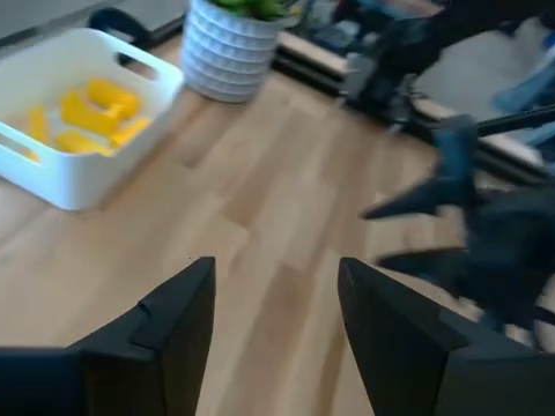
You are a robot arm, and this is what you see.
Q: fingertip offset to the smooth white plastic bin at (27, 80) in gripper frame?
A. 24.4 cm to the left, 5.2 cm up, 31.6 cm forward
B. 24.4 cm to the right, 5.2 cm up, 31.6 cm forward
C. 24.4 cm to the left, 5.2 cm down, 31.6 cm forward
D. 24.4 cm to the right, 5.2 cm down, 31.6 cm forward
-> A
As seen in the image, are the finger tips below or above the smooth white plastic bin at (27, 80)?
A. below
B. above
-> A
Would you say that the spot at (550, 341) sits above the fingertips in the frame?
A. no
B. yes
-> A
